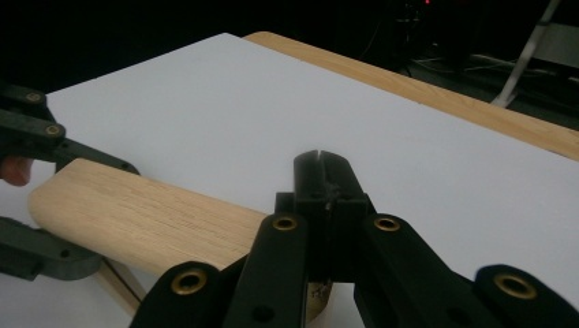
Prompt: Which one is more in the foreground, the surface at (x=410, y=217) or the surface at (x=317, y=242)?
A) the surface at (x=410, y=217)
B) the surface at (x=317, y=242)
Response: B

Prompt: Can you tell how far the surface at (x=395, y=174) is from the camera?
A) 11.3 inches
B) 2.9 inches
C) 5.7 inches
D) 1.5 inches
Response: A

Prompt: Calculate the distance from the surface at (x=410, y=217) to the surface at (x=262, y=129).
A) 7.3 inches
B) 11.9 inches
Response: A

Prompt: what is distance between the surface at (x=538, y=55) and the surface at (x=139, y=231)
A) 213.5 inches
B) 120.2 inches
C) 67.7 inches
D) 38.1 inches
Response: C

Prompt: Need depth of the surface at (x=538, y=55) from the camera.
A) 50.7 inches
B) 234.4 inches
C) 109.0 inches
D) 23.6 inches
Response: A

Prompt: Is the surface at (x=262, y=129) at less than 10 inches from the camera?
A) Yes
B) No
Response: B

